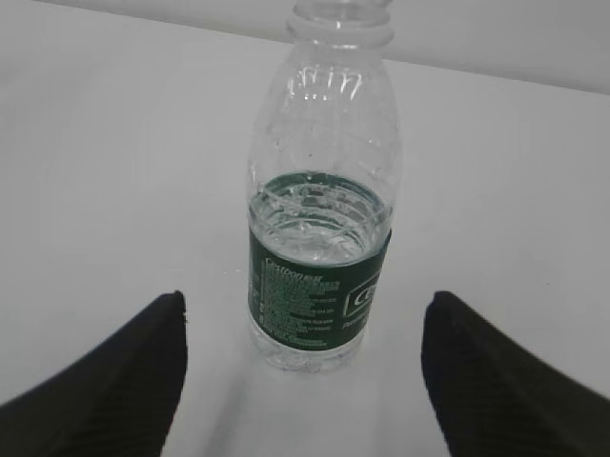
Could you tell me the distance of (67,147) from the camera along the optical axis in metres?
0.348

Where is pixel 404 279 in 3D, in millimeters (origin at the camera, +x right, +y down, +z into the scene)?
(57, 40, 275)

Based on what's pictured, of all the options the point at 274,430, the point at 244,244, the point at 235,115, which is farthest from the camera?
the point at 235,115

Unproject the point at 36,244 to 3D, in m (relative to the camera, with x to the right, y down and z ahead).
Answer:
(-0.157, 0.019, 0.274)

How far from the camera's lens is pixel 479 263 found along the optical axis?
0.289 meters

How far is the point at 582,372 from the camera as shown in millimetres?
236

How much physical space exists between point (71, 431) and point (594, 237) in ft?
1.100

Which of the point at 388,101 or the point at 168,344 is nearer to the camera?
the point at 168,344

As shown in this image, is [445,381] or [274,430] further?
[274,430]

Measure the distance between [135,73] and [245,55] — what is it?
11.3 cm

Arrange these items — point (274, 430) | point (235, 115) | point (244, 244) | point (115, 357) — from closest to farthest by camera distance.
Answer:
point (115, 357) < point (274, 430) < point (244, 244) < point (235, 115)

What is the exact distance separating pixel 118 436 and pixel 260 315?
0.420 ft

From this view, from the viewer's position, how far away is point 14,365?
0.217 metres

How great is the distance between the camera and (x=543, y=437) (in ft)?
0.223

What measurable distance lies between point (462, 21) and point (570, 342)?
0.352m

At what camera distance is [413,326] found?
25.1 centimetres

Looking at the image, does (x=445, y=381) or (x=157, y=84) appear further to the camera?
(x=157, y=84)

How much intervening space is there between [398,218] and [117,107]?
0.826ft

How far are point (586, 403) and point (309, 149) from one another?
0.355 feet

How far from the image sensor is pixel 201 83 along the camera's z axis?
43.6 centimetres

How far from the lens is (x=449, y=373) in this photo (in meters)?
0.101

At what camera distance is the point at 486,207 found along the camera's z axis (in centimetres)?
33.1

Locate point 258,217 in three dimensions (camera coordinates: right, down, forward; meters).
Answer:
(-0.018, 0.002, 0.175)
